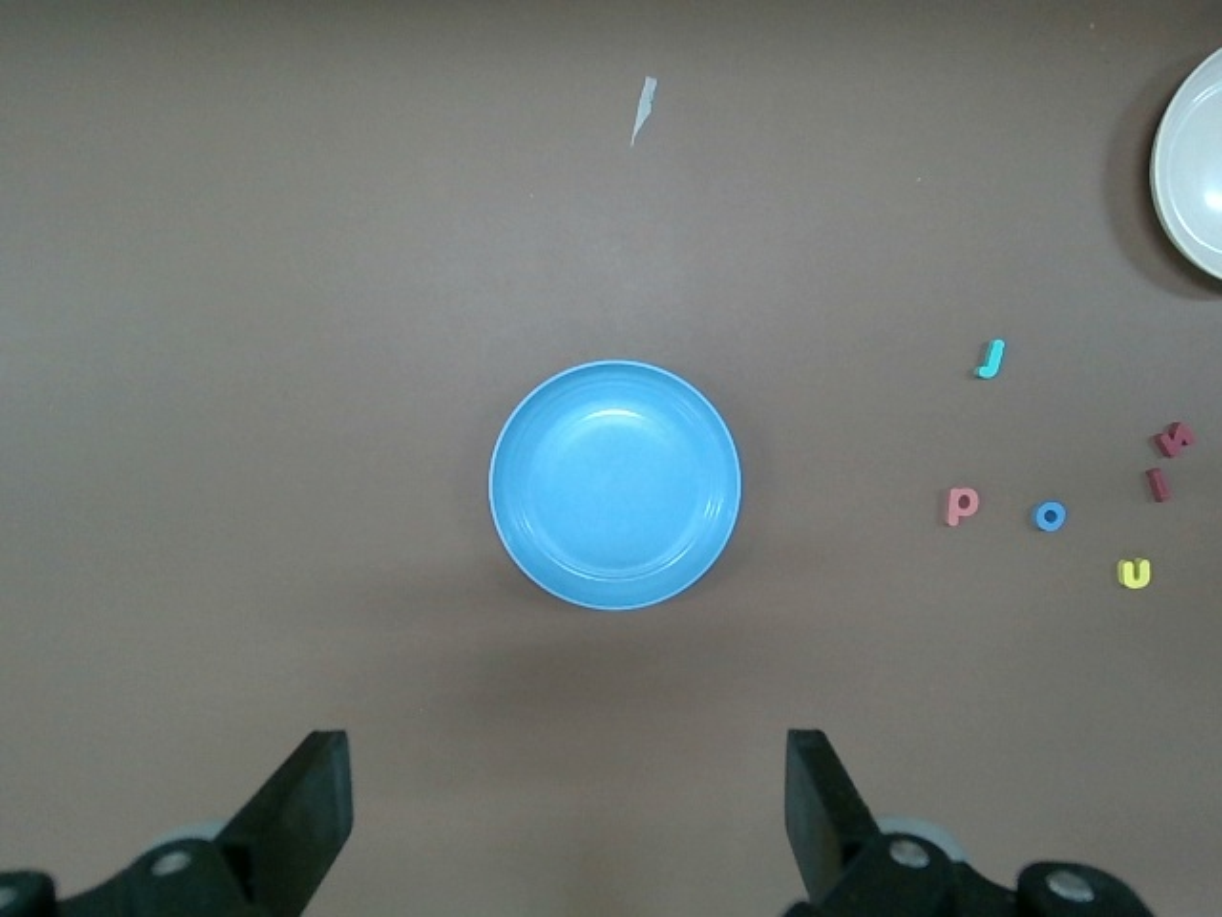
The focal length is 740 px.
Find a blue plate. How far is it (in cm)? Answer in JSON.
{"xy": [615, 484], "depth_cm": 59.9}
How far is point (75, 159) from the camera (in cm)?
56.4
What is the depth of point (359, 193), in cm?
57.5
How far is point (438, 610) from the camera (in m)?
0.610
